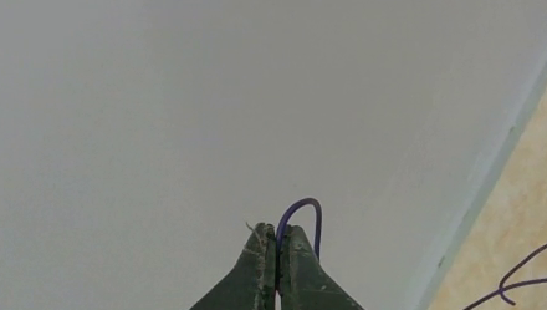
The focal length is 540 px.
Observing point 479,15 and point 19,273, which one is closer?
point 19,273

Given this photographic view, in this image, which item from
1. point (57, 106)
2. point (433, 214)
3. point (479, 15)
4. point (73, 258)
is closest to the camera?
point (57, 106)

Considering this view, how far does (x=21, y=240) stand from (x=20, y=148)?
0.08 metres

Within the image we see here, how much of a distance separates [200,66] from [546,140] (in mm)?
348

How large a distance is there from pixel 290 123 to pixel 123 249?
0.19 m

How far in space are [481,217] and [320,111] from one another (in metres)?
0.21

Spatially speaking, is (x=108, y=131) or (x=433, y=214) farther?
(x=433, y=214)

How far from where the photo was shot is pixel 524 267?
490 millimetres

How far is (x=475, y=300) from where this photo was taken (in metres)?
0.52

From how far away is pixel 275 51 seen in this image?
1.580ft

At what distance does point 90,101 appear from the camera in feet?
1.44

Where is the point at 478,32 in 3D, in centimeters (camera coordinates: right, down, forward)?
(21.1, -12.5, 55.1)

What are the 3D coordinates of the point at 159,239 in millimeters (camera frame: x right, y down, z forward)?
(-102, 76, 484)

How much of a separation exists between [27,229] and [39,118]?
9.3 cm

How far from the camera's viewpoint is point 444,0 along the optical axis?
1.736ft

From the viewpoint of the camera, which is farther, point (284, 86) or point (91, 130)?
point (284, 86)

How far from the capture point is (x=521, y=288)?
0.48m

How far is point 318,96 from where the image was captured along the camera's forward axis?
0.51 metres

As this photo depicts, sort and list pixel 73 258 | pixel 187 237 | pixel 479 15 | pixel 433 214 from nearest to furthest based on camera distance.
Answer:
pixel 73 258 < pixel 187 237 < pixel 479 15 < pixel 433 214

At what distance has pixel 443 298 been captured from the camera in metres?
0.55

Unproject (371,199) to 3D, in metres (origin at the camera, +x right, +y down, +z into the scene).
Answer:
(0.101, 0.047, 0.555)

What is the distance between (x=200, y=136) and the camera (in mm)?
475

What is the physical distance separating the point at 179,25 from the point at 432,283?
373 millimetres
